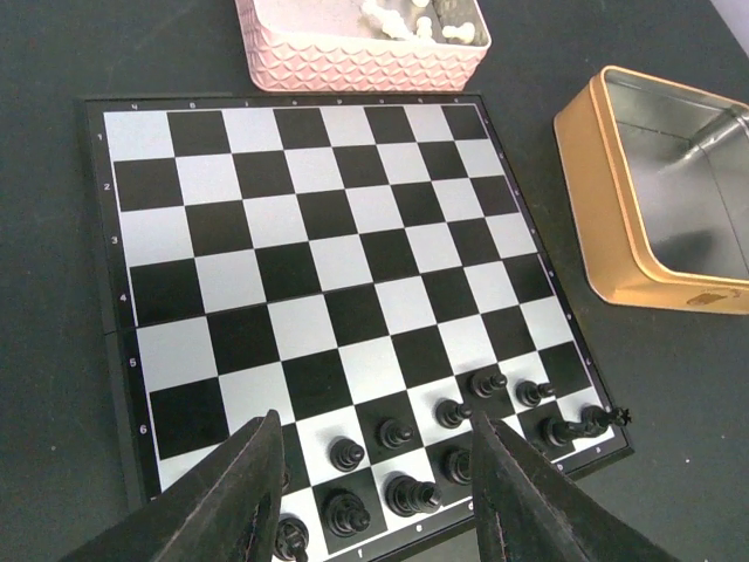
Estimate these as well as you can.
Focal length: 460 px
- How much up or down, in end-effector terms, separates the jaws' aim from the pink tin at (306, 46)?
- 82 mm up
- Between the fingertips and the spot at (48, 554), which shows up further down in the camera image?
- the spot at (48, 554)
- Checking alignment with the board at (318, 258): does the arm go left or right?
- left
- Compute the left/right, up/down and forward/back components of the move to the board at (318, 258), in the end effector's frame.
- 36 mm left, 30 mm down, 173 mm forward
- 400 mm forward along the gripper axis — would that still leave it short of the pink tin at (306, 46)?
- no
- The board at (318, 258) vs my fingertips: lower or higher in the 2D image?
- higher
